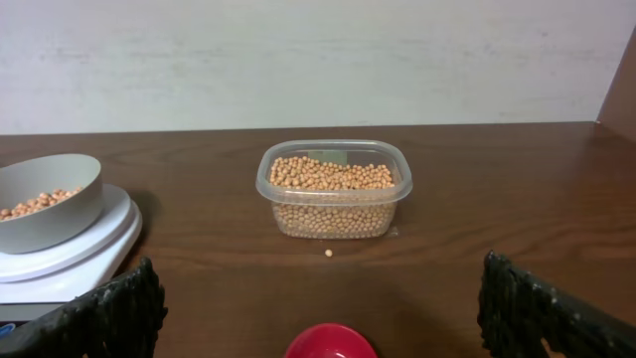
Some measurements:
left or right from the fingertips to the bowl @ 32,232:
left
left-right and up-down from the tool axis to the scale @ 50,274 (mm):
left by 238 / down by 127
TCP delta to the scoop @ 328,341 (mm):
right by 9 / down by 126 / forward by 84
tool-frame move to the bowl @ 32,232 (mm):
left by 237 / down by 81 / forward by 150
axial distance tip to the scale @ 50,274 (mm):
150
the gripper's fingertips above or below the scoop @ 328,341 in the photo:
above
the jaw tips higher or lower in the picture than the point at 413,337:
higher
